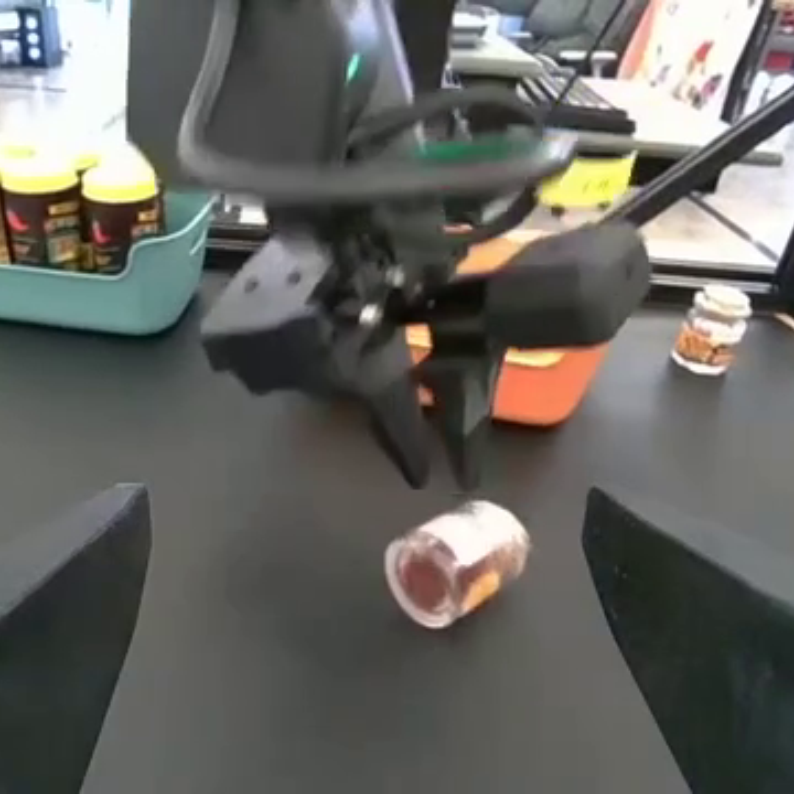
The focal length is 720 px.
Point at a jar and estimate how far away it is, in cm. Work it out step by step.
Pixel: (715, 327)
Opposite edges: (695, 371), (731, 287)
Apparent size = √((731 - 695)² + (371 - 287)²) = 91 px
True size ≈ 6.5 cm
Depth = focal length × true size / apparent size = 720 × 6.5 / 91 = 51.4 cm
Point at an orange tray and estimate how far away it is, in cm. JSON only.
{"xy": [543, 384], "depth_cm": 43.5}
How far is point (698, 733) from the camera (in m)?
0.08
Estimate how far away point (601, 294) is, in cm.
22.1
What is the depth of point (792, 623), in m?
0.06
